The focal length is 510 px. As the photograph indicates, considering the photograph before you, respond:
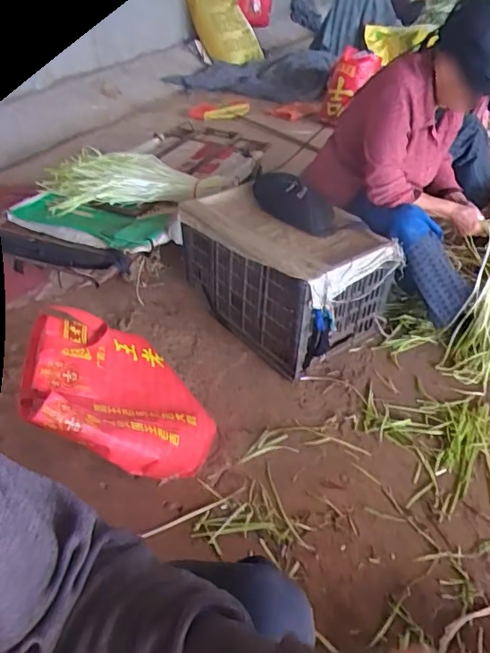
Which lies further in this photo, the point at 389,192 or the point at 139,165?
the point at 139,165

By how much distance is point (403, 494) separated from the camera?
1.040 metres

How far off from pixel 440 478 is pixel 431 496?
0.191ft

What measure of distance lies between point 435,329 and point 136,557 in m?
1.240

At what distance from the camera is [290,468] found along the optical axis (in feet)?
3.541

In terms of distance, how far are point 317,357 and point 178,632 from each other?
3.359 ft

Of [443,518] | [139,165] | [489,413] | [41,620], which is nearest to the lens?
[41,620]

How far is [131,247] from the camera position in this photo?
4.610ft

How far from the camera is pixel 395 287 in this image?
5.176 ft

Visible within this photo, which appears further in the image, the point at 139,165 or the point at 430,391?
the point at 139,165

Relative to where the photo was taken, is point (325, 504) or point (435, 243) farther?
point (435, 243)

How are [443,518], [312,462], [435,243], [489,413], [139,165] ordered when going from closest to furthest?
[443,518]
[312,462]
[489,413]
[435,243]
[139,165]

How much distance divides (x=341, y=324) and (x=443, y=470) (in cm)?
40.5

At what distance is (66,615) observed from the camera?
13.51 inches

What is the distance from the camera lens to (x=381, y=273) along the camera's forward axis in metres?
1.281

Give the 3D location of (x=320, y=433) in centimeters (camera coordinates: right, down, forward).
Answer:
(17.2, 24.3, 116.4)

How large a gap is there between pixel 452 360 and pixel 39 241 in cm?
120.4

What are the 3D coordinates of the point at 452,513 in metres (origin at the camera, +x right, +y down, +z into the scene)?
(0.412, 0.372, 1.014)

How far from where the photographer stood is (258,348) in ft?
4.481

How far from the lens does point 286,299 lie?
1.198m

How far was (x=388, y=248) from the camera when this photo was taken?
49.10 inches

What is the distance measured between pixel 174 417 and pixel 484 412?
2.460 ft

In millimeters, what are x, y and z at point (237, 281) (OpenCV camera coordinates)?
(-20, -120, 1353)
